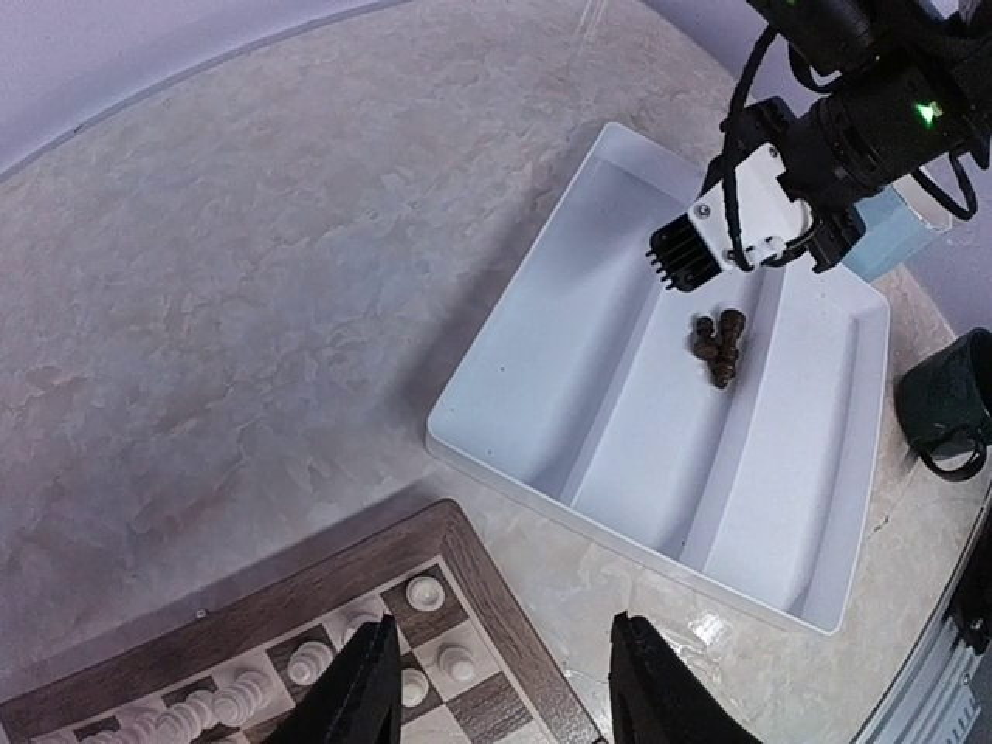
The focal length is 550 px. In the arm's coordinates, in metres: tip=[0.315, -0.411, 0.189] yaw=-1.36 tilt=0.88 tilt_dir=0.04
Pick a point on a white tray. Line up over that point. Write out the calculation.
White tray: at (580, 406)
Going straight down, the gripper lands at: (435, 616)
Gap right in the picture ≈ 0.083 m
Gap up in the picture ≈ 0.113 m
Picture right, in the arm's axes = (cos(yaw), sin(yaw)) = (cos(-1.36), sin(-1.36)) = (0.209, -0.978)
Picture up, in the arm's axes = (-sin(yaw), cos(yaw)) = (0.978, 0.209)
Move = gap right * picture right + gap up * picture up = 0.083 * (0.209, -0.978) + 0.113 * (0.978, 0.209) = (0.128, -0.058) m
Target = tip + move = (0.315, -0.411) + (0.128, -0.058) = (0.443, -0.469) m
Length of the move = sqrt(0.128^2 + (-0.058)^2) = 0.141 m
Lined up already (within 0.02 m)? 0.141 >= 0.02, so no
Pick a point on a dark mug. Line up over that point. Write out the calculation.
Dark mug: at (946, 394)
Going straight down, the gripper lands at: (435, 616)
Gap right in the picture ≈ 0.364 m
Gap up in the picture ≈ 0.112 m
Picture right, in the arm's axes = (cos(yaw), sin(yaw)) = (cos(-1.36), sin(-1.36)) = (0.209, -0.978)
Picture up, in the arm's axes = (-sin(yaw), cos(yaw)) = (0.978, 0.209)
Move = gap right * picture right + gap up * picture up = 0.364 * (0.209, -0.978) + 0.112 * (0.978, 0.209) = (0.186, -0.333) m
Target = tip + move = (0.315, -0.411) + (0.186, -0.333) = (0.501, -0.744) m
Length of the move = sqrt(0.186^2 + (-0.333)^2) = 0.381 m
Lined up already (within 0.02 m)? 0.381 >= 0.02, so no
